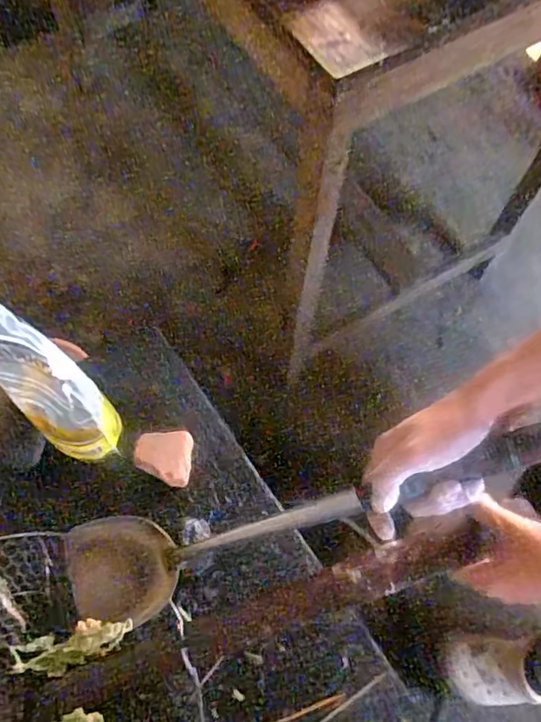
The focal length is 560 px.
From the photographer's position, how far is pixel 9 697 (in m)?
0.515

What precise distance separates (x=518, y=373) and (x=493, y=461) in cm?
6.5

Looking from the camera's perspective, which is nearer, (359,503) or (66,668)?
(359,503)

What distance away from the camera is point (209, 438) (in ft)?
2.216

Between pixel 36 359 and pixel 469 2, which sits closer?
pixel 36 359

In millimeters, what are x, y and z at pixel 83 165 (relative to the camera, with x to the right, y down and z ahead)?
(-501, -510, 1536)

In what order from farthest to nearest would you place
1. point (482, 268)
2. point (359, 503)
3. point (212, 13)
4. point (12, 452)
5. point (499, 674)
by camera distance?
point (482, 268) > point (12, 452) > point (499, 674) > point (212, 13) > point (359, 503)

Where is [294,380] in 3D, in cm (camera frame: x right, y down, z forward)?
(5.3, 5.1, 129.7)

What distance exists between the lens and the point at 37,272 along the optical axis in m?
1.801

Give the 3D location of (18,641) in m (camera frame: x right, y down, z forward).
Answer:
(-0.259, 0.290, 0.543)

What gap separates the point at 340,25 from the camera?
0.565m

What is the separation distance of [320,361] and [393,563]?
0.810 meters

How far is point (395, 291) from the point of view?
4.135ft

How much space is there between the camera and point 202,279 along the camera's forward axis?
4.740 feet

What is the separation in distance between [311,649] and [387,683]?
0.083 m

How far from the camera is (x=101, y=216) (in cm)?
164.4

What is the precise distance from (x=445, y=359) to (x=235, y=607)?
0.980m

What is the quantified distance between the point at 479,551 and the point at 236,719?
292mm

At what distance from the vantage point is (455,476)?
418 mm

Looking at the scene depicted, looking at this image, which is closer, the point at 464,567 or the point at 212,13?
the point at 464,567

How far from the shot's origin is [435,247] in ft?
4.861

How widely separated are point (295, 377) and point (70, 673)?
85.2cm

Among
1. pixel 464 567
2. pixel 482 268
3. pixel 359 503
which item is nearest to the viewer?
pixel 359 503
